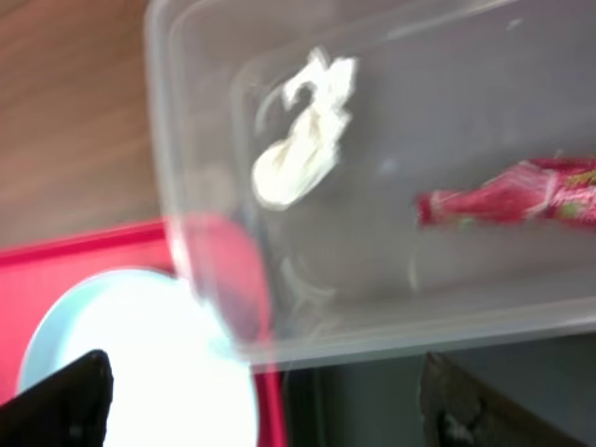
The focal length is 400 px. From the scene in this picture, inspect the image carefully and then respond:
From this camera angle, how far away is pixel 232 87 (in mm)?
267

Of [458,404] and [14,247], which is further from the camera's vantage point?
[14,247]

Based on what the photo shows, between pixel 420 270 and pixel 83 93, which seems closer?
pixel 420 270

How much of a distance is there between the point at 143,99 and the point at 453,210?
24.2 centimetres

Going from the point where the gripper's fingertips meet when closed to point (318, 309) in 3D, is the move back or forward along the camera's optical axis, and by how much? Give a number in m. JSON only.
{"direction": "forward", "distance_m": 0.163}

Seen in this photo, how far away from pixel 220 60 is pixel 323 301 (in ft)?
0.526

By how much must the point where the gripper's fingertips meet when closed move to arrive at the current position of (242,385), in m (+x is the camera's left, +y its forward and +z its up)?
(0.026, 0.152, -0.065)

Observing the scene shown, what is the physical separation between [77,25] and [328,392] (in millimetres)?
359

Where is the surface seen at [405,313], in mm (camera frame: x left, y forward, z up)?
(-63, 245, -54)

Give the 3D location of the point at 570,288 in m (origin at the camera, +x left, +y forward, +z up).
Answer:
(-0.148, 0.231, -0.036)

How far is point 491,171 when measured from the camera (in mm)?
247

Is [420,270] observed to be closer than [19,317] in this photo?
Yes

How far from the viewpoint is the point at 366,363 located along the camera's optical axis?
0.250 meters

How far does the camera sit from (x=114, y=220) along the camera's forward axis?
30.3 centimetres

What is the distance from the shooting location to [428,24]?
25.9 cm

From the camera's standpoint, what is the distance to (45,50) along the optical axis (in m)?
0.340

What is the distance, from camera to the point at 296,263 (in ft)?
0.868

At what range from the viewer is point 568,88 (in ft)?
0.793

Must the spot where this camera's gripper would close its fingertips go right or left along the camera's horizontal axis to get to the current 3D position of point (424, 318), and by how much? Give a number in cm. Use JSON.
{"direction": "right", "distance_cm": 8.1}

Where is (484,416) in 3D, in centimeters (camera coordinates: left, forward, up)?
(-3.1, 7.0, -3.2)

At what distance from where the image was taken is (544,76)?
0.245 m

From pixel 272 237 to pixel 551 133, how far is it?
0.175 meters

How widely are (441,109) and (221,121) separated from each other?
13.6 cm

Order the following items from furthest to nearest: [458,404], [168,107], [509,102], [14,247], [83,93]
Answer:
[83,93] > [14,247] > [509,102] > [168,107] > [458,404]

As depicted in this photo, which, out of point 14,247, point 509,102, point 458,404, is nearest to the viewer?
point 458,404

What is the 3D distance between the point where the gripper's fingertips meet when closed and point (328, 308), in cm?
16.6

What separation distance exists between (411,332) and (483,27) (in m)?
0.189
